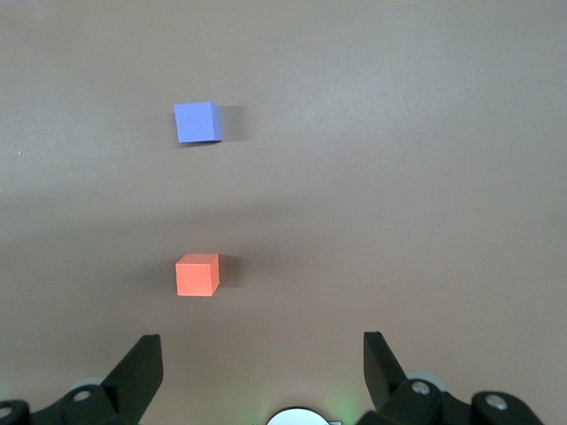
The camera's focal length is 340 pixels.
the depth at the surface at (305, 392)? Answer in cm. 70.1
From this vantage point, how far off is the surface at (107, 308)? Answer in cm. 68.5
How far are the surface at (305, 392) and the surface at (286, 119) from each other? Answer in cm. 54.3
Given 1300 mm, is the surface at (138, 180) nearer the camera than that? yes
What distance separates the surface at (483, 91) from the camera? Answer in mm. 577
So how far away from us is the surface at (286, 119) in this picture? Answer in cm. 60.1
